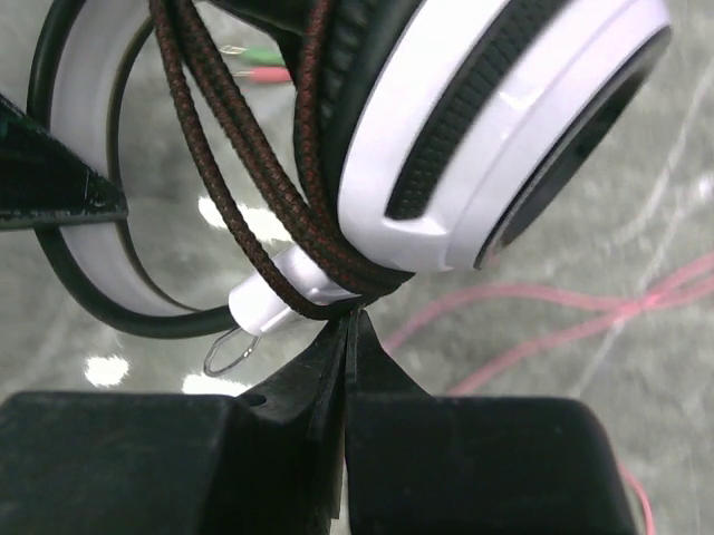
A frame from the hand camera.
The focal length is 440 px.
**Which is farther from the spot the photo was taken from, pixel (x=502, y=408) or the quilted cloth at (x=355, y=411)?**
Not visible.

**Camera distance of pixel (x=74, y=314)?**
256 mm.

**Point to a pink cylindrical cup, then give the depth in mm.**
Not in this picture.

**How far apart, point to point, are pixel (x=398, y=445) and the white ear cup at (x=469, y=146)?**
58 mm.

